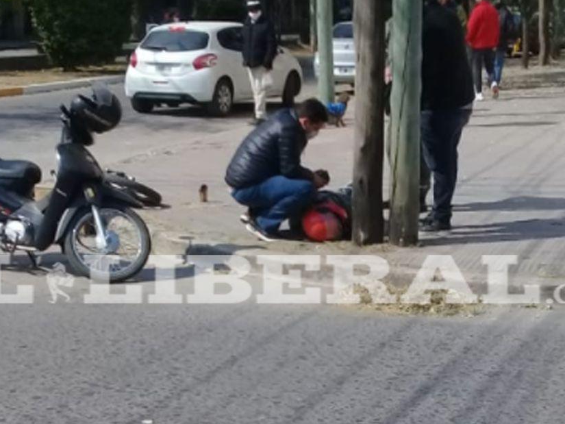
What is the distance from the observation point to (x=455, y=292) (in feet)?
23.9

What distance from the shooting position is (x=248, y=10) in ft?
55.1

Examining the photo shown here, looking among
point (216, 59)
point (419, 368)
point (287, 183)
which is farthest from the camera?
point (216, 59)

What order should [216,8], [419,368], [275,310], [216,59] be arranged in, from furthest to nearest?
[216,8], [216,59], [275,310], [419,368]

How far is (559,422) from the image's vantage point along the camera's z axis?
16.6 feet

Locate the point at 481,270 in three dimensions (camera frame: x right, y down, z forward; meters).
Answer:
(1.41, 0.42, 7.57)

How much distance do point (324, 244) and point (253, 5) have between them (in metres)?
8.69

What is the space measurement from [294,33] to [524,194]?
4999 cm

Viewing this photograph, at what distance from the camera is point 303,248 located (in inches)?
328

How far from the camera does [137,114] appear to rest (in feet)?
63.2

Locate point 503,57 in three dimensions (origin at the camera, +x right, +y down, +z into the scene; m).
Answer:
(4.34, -3.03, 20.90)

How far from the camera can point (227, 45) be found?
19180 millimetres

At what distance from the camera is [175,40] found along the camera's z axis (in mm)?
18945

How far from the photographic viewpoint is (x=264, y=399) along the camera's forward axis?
5418 millimetres

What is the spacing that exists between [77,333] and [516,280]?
2.98 metres

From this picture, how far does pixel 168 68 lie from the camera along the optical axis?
61.1ft

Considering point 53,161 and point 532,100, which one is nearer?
point 53,161

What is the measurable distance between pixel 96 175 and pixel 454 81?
117 inches

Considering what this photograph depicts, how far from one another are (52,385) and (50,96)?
1745 cm

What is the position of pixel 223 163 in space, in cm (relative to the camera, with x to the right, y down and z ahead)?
(-71, -59, 1290)

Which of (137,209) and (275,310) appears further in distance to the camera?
(137,209)

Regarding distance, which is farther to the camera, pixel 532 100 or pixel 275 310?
pixel 532 100

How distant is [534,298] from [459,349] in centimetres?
122
